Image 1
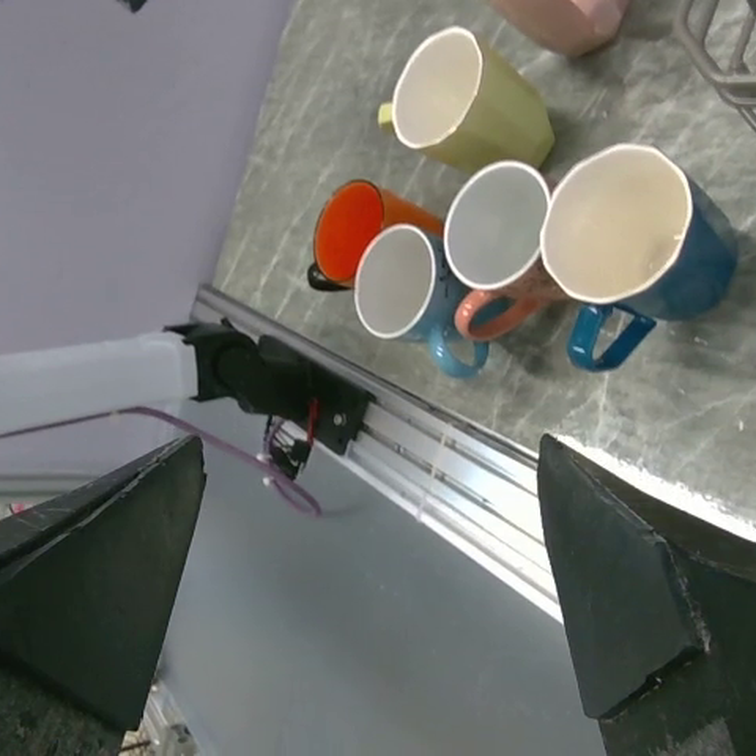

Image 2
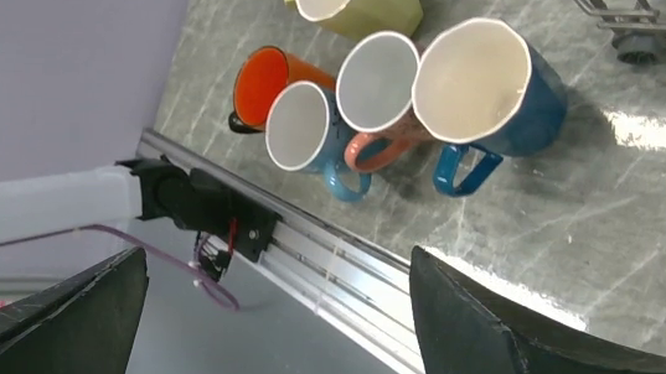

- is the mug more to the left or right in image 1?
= right
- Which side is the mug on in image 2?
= right
